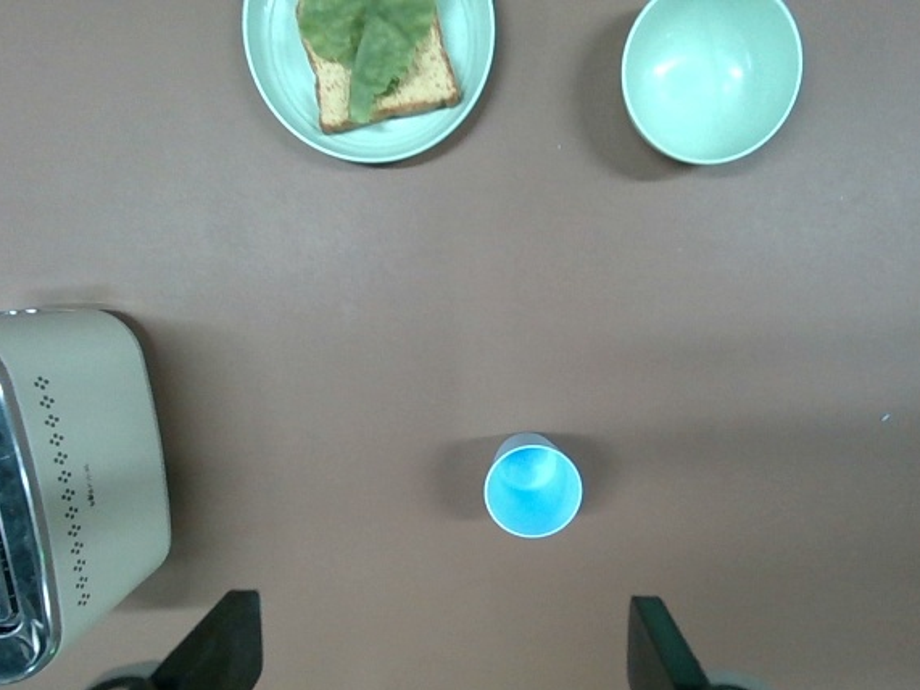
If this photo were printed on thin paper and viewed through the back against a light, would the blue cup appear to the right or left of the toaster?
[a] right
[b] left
b
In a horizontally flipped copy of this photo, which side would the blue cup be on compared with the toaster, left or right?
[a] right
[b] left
b
